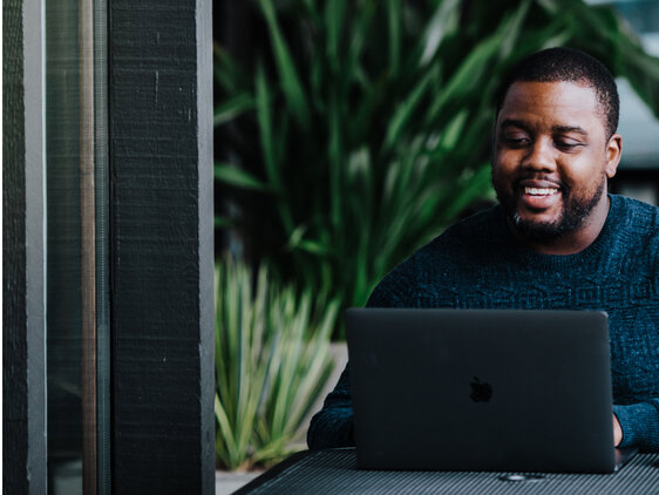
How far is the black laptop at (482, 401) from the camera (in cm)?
271.6
